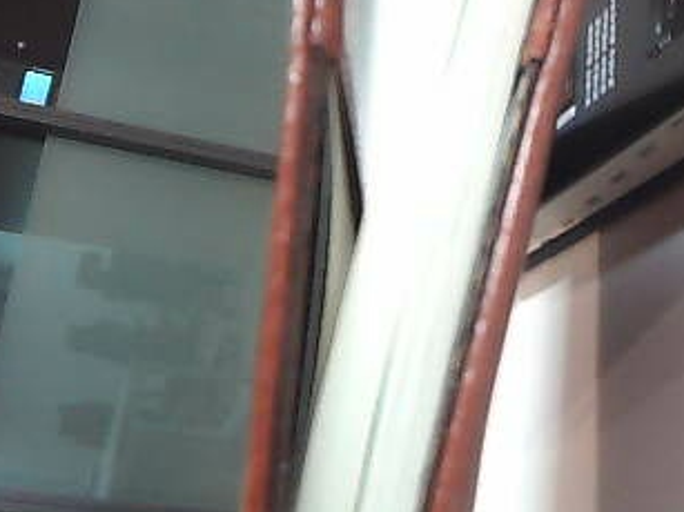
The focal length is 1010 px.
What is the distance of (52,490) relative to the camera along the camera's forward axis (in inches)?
107.99

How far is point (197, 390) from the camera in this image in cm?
289.6

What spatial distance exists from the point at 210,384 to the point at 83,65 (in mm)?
1052

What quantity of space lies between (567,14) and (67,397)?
9.428 feet

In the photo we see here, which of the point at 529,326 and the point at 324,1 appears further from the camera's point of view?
the point at 529,326

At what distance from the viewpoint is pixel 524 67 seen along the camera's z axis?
0.269ft

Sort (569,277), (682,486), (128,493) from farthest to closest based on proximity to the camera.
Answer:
(128,493), (569,277), (682,486)

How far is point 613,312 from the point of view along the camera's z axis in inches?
11.24

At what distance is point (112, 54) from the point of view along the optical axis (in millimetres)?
3178

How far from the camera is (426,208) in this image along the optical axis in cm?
8.5

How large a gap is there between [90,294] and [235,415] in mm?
529

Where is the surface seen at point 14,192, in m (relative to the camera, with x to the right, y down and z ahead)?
(-0.927, -0.182, 2.978)

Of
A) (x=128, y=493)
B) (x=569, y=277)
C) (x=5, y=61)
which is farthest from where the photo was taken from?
(x=5, y=61)

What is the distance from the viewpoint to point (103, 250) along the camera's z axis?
117.03 inches

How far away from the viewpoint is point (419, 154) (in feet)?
0.28

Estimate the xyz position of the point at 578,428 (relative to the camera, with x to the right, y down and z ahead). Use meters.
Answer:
(0.070, 0.051, 0.295)

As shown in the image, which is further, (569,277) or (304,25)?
(569,277)

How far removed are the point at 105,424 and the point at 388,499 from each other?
2.85 metres

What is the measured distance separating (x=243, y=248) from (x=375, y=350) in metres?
2.99

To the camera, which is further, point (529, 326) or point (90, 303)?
point (90, 303)

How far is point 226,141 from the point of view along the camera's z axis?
124.33 inches

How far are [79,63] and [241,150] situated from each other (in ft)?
1.80

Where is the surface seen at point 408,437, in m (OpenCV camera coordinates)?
(0.005, 0.014, 0.081)
